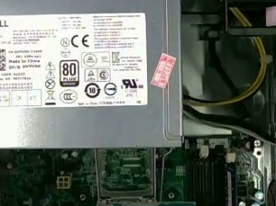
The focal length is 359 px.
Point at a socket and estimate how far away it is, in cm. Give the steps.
Location: (124, 170)
Endpoints: (99, 174), (153, 173)
Size in pixels = sqrt((153 - 99)^2 + (174 - 173)^2) = 54 px
Physical size: about 4.6 cm
Distance = focal length * physical size / size in pixels = 359 * 4.6 / 54 = 30.6 cm
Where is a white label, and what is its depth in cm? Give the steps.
Location: (42, 57)
Endpoints: (59, 14), (61, 106)
Size in pixels = sqrt((61 - 59)^2 + (106 - 14)^2) = 92 px
Physical size: about 4.2 cm
Distance = focal length * physical size / size in pixels = 359 * 4.2 / 92 = 16.4 cm
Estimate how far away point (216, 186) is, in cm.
29.5
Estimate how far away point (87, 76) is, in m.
0.163
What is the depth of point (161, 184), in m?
0.295
